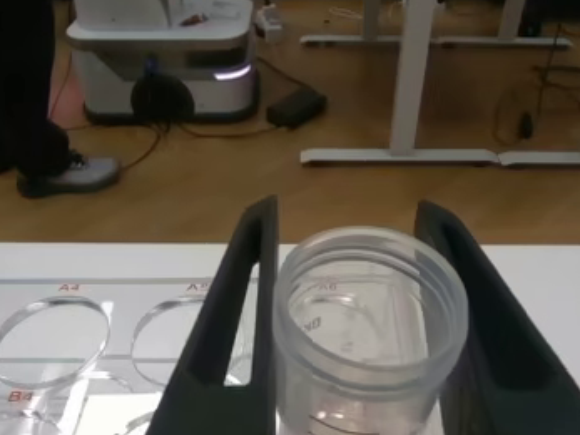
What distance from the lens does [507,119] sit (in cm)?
185.5

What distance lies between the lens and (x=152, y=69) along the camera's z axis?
172.1 cm

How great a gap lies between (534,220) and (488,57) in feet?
3.61

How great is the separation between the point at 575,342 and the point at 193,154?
1.55 m

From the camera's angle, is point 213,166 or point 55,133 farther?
point 213,166

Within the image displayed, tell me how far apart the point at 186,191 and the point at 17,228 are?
17.56 inches

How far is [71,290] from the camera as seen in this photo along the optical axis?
171 mm

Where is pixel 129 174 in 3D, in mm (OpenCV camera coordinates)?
(-470, -124, 1605)

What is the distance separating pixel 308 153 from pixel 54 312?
4.909 feet

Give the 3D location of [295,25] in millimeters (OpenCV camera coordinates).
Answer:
(26, -896, 2572)

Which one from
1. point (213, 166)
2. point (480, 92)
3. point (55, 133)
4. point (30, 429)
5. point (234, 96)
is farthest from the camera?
point (480, 92)

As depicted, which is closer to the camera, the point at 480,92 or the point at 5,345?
the point at 5,345

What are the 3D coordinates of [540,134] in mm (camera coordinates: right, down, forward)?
(829, -272, 1770)

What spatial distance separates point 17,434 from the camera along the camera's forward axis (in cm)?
15.2

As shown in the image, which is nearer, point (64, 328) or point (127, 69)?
point (64, 328)

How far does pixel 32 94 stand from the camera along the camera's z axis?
1.36 meters

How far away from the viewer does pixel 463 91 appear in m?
2.02

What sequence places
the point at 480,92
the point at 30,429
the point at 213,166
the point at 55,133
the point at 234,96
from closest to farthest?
the point at 30,429, the point at 55,133, the point at 213,166, the point at 234,96, the point at 480,92

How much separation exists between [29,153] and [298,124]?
32.42 inches

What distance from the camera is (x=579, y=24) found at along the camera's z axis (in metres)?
2.59

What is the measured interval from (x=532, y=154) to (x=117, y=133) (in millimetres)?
1311

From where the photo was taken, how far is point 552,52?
229.0 centimetres

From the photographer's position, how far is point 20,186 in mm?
1508
